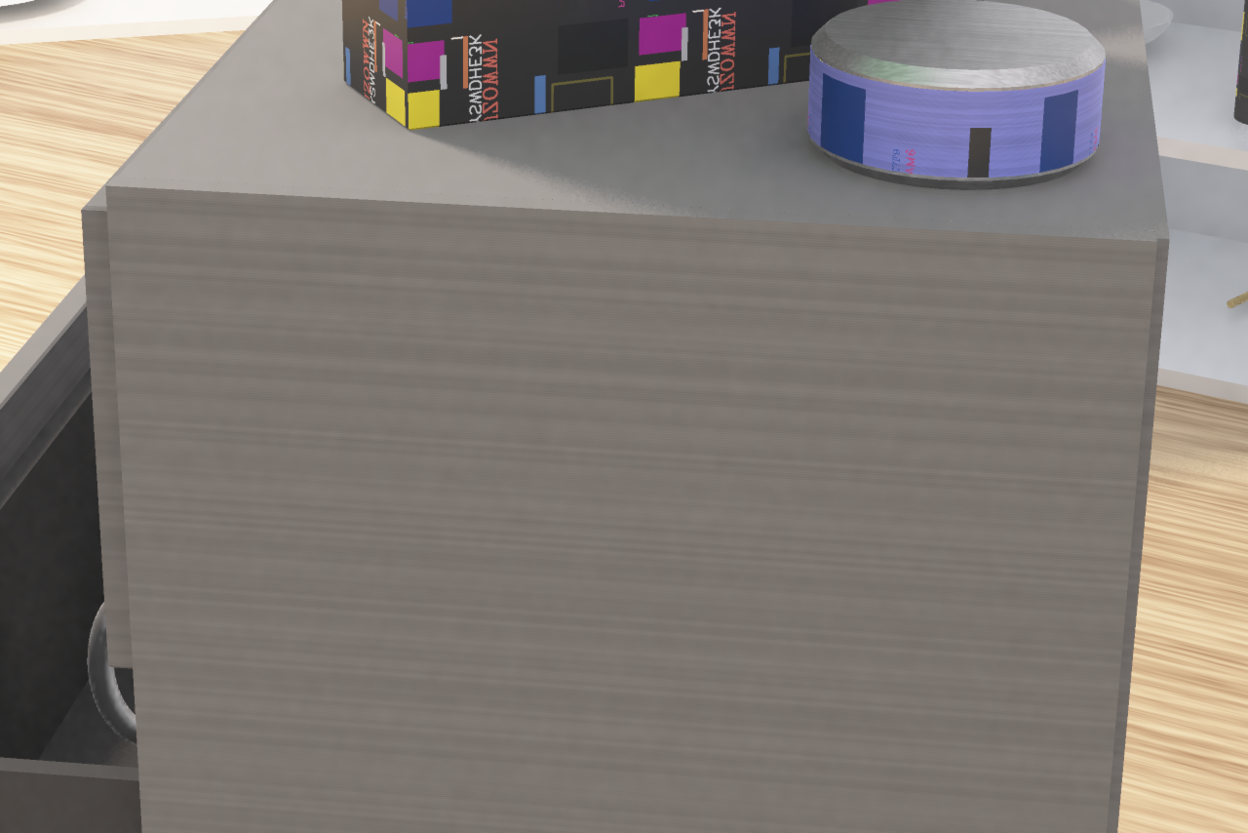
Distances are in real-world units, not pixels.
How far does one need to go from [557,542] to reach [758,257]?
0.347ft

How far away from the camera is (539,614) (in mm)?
872

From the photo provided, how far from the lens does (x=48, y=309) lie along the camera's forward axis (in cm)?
211.9

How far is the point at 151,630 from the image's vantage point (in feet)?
2.922

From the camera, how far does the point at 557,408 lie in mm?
847

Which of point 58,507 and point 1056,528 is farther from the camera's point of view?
point 58,507

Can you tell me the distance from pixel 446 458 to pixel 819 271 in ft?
0.400

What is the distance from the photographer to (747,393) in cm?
83.8

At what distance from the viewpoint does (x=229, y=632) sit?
888mm

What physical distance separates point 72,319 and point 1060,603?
1.688 ft

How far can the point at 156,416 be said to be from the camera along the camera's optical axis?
864 millimetres

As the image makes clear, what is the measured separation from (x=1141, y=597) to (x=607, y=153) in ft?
2.989

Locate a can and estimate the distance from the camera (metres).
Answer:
(955, 94), 0.831 metres

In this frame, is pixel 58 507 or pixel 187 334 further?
pixel 58 507

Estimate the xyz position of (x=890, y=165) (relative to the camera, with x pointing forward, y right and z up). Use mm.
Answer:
(845, 75, 71)

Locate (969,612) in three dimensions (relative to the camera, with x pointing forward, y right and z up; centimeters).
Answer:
(85.5, 9.9, -5.6)

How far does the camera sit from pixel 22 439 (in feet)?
3.807

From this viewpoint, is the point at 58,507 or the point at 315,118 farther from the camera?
the point at 58,507
